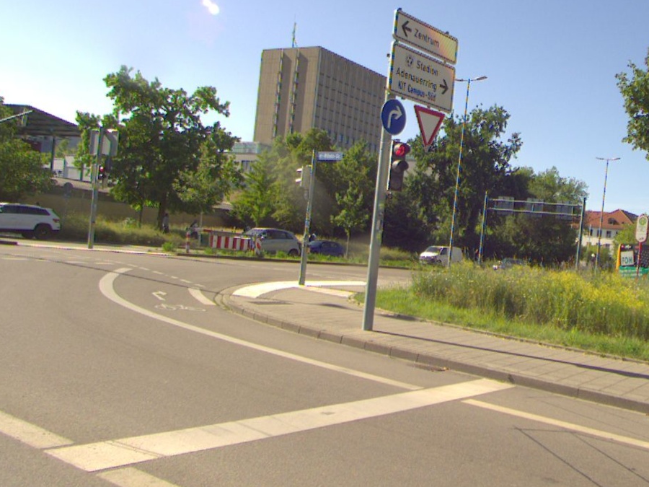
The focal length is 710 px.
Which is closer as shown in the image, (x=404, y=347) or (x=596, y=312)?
(x=404, y=347)

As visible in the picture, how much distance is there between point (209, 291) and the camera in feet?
56.1

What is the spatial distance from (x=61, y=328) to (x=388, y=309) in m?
6.81

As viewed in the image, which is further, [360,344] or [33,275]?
[33,275]

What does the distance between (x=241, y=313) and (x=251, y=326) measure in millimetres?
1563

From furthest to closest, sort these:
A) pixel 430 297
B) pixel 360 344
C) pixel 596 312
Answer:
1. pixel 430 297
2. pixel 596 312
3. pixel 360 344

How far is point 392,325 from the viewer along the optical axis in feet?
43.0

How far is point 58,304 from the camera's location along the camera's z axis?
12.5m

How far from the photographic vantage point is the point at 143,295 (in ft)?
50.1

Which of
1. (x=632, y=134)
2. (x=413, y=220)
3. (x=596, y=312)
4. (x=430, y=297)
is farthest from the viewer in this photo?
(x=413, y=220)

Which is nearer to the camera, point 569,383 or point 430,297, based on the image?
point 569,383

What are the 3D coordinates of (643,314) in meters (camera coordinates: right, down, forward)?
(6.04, 1.30, 12.71)

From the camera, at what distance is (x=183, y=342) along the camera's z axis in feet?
33.1

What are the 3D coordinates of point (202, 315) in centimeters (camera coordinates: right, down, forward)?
(-210, 124, 1318)

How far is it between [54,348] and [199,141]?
50.9 m

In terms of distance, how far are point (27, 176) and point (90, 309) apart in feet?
134

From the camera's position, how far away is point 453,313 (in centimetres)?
1415

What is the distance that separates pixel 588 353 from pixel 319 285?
9723mm

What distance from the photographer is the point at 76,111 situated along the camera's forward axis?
54379mm

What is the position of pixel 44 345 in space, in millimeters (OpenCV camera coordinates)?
(-3105, 1126, 8708)

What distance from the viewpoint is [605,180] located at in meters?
69.9

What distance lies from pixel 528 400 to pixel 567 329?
573 cm

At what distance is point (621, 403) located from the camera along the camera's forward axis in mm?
8303
